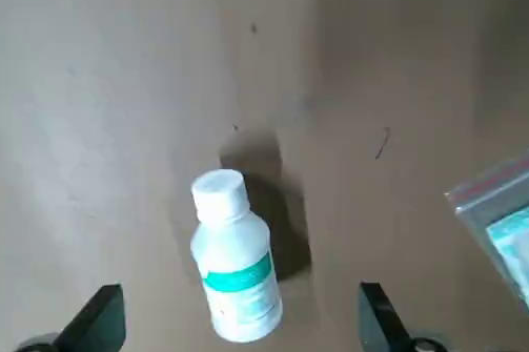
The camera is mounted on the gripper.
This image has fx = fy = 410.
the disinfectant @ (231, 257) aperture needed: 4.3 centimeters
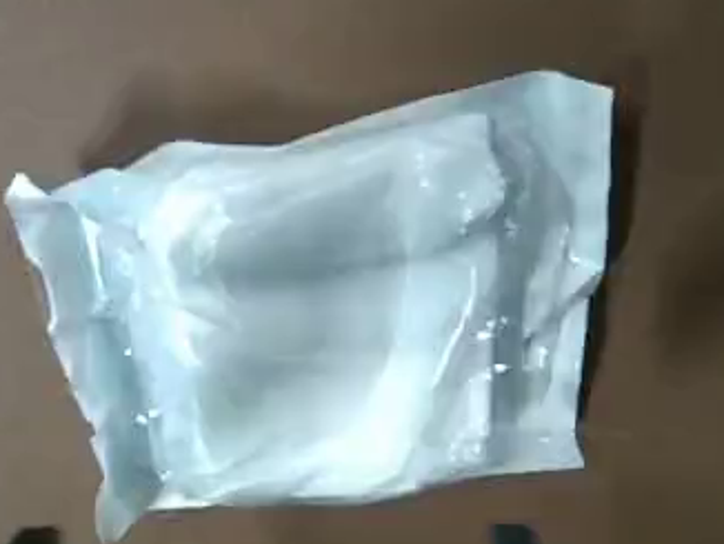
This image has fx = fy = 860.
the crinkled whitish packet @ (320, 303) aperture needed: 11.1 centimeters
